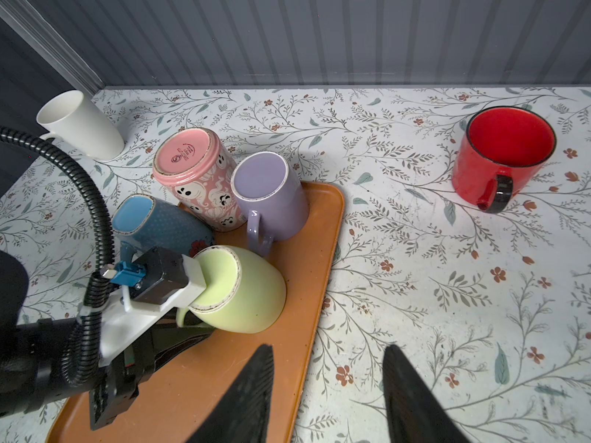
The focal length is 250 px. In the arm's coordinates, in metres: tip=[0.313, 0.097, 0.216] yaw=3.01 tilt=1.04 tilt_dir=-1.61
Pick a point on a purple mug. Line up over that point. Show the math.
Purple mug: pixel (270, 192)
Spot straight below the gripper: (355, 374)
Error right in the image ≈ -0.082 m
Error up in the image ≈ 0.168 m
Image right, in the arm's axes = (cos(yaw), sin(yaw)) = (cos(3.01), sin(3.01)) = (-0.991, 0.131)
Image up, in the arm's axes = (-sin(yaw), cos(yaw)) = (-0.131, -0.991)
Move = error right × image right + error up × image up = -0.082 × (-0.991, 0.131) + 0.168 × (-0.131, -0.991) = (0.059, -0.177) m
Goal = tip + move = (0.313, 0.097) + (0.059, -0.177) = (0.372, -0.080) m
Length of the move = √(0.059² + (-0.177)²) = 0.187 m
Lined up already (within 0.02 m)? 0.187 ≥ 0.02, so no
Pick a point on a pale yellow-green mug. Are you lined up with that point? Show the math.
Pale yellow-green mug: pixel (251, 295)
Spot straight below the gripper: (355, 374)
Error right in the image ≈ -0.093 m
Error up in the image ≈ 0.060 m
Image right, in the arm's axes = (cos(yaw), sin(yaw)) = (cos(3.01), sin(3.01)) = (-0.991, 0.131)
Image up, in the arm's axes = (-sin(yaw), cos(yaw)) = (-0.131, -0.991)
Move = error right × image right + error up × image up = -0.093 × (-0.991, 0.131) + 0.060 × (-0.131, -0.991) = (0.084, -0.072) m
Goal = tip + move = (0.313, 0.097) + (0.084, -0.072) = (0.397, 0.025) m
Length of the move = √(0.084² + (-0.072)²) = 0.111 m
Lined up (within 0.02 m)? 0.111 ≥ 0.02, so no
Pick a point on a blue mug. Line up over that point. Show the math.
Blue mug: pixel (160, 226)
Spot straight below the gripper: (355, 374)
Error right in the image ≈ -0.211 m
Error up in the image ≈ 0.138 m
Image right, in the arm's axes = (cos(yaw), sin(yaw)) = (cos(3.01), sin(3.01)) = (-0.991, 0.131)
Image up, in the arm's axes = (-sin(yaw), cos(yaw)) = (-0.131, -0.991)
Move = error right × image right + error up × image up = -0.211 × (-0.991, 0.131) + 0.138 × (-0.131, -0.991) = (0.191, -0.164) m
Goal = tip + move = (0.313, 0.097) + (0.191, -0.164) = (0.504, -0.067) m
Length of the move = √(0.191² + (-0.164)²) = 0.252 m
Lined up already (within 0.02 m)? 0.252 ≥ 0.02, so no
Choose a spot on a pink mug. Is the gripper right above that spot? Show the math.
Pink mug: pixel (196, 180)
Spot straight below the gripper: (355, 374)
Error right in the image ≈ -0.165 m
Error up in the image ≈ 0.178 m
Image right, in the arm's axes = (cos(yaw), sin(yaw)) = (cos(3.01), sin(3.01)) = (-0.991, 0.131)
Image up, in the arm's axes = (-sin(yaw), cos(yaw)) = (-0.131, -0.991)
Move = error right × image right + error up × image up = -0.165 × (-0.991, 0.131) + 0.178 × (-0.131, -0.991) = (0.140, -0.198) m
Goal = tip + move = (0.313, 0.097) + (0.140, -0.198) = (0.453, -0.101) m
Length of the move = √(0.140² + (-0.198)²) = 0.242 m
Lined up (within 0.02 m)? 0.242 ≥ 0.02, so no
